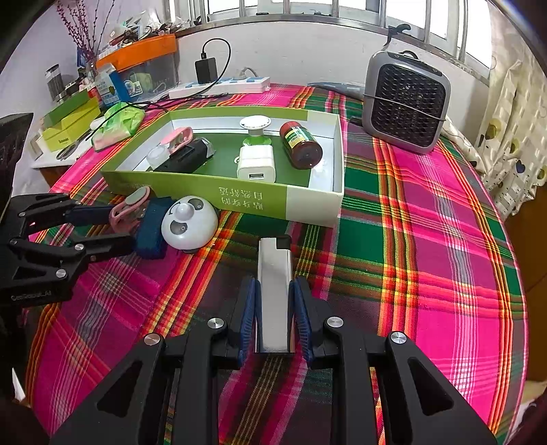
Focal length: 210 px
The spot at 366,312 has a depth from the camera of 12 centimeters.
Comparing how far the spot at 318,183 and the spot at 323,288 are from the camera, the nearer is the spot at 323,288.
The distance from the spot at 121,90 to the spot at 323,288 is 79 centimeters.
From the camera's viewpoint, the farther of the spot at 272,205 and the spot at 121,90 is the spot at 121,90.
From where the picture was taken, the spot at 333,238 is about 15 centimeters away.
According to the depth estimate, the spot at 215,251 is 15 centimeters from the camera.
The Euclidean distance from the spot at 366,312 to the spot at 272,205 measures 10 centimeters.
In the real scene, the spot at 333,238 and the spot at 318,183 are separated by 6 centimeters, point to point.
